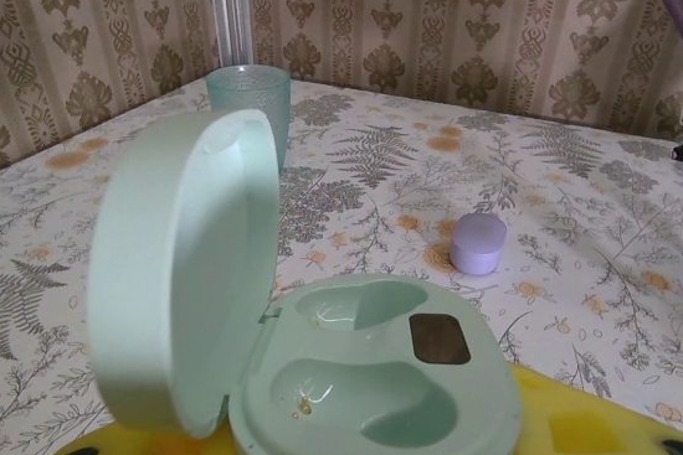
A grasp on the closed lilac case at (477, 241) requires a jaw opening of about 3.8 cm.
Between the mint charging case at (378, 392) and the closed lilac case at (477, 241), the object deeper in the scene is the closed lilac case.
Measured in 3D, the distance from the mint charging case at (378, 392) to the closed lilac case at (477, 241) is 31.1 cm.
